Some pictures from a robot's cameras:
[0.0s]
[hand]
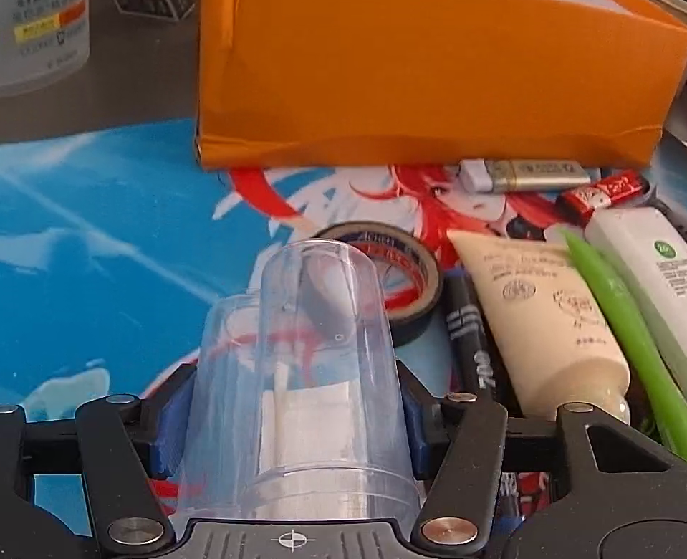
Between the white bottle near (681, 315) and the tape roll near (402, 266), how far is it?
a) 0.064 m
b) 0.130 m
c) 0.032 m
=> b)
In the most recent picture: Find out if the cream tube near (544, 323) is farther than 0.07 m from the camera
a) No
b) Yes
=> b)
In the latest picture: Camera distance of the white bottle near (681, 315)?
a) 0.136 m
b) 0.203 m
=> b)
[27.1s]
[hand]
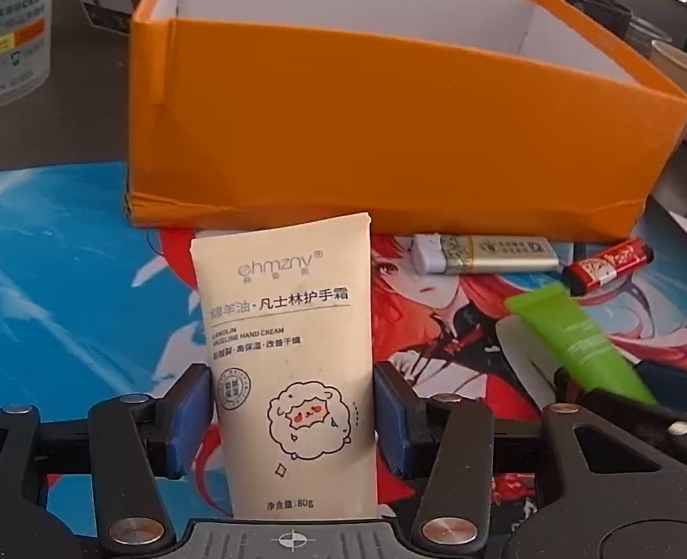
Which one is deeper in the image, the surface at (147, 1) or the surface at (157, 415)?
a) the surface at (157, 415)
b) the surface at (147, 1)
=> b)
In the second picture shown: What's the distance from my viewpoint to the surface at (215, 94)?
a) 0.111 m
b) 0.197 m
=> b)
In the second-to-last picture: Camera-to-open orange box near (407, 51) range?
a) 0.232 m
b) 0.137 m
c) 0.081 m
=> a)
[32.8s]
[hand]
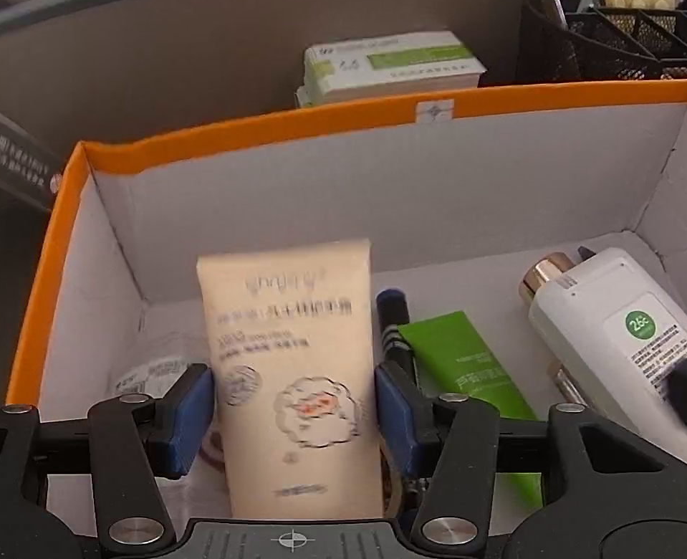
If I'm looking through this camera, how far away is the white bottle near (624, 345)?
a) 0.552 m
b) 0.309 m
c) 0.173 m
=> c)
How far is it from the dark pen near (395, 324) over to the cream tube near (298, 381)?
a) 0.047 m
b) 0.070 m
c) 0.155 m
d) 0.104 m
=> d)
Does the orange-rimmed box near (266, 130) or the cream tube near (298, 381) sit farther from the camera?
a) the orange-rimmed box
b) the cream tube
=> a)
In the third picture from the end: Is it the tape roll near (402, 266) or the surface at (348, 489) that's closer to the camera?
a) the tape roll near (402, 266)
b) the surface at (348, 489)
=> b)
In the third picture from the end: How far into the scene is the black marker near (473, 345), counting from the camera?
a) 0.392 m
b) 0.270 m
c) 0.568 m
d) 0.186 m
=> d)
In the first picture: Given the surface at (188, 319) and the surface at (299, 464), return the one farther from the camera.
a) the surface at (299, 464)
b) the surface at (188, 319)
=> b)
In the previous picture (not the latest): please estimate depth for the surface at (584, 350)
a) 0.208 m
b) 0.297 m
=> a)
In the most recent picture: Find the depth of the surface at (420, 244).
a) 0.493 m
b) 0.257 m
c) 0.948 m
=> b)
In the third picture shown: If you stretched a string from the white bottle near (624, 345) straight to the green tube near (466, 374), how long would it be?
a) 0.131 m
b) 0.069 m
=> b)
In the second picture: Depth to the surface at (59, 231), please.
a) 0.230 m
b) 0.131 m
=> a)
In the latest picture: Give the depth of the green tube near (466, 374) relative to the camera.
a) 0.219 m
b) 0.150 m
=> a)
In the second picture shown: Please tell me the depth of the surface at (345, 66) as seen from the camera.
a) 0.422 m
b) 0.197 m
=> b)
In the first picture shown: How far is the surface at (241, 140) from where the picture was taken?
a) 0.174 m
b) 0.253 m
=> b)
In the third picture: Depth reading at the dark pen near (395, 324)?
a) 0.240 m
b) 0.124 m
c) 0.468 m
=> a)
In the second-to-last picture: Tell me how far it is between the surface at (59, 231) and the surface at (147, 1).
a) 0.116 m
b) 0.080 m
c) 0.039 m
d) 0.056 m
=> a)
